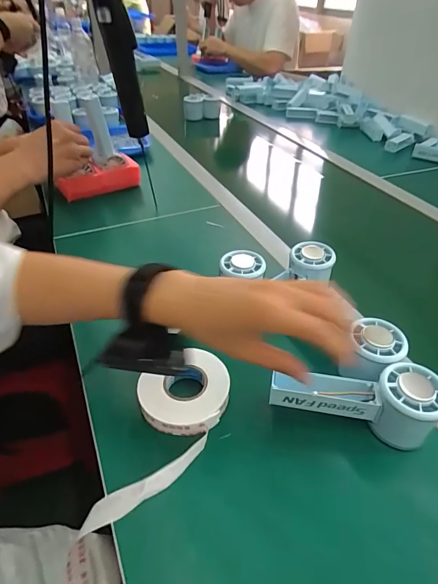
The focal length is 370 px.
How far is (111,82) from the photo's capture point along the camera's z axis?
1125 mm

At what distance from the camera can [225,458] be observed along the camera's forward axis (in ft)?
1.09

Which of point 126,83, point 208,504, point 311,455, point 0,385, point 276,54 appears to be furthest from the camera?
point 276,54

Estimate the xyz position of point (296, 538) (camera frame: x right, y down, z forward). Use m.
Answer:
(0.062, 0.195, 0.292)

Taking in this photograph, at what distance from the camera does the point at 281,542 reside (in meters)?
0.29

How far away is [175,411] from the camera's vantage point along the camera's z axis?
0.34 meters

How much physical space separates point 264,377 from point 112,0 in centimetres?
51.1

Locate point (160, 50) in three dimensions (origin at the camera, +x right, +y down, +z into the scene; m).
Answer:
(-0.326, -1.360, 2.049)

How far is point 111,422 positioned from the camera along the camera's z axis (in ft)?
1.31

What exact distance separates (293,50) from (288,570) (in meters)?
1.83

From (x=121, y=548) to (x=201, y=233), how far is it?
0.48m

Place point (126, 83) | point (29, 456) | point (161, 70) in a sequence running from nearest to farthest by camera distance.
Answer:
1. point (126, 83)
2. point (29, 456)
3. point (161, 70)

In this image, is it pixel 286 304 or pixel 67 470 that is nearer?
pixel 286 304

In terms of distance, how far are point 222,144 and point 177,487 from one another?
1926 millimetres

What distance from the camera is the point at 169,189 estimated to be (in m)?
0.84

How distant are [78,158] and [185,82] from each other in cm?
116.6

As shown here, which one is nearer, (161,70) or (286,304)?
(286,304)

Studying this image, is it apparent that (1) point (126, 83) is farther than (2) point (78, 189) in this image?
No

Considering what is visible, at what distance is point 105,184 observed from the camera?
704mm

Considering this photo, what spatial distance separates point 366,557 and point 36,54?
181.2cm

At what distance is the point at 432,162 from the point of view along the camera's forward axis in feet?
2.95

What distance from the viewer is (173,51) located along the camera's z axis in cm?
197.8

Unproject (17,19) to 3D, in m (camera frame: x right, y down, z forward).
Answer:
(-0.586, -0.794, 1.071)
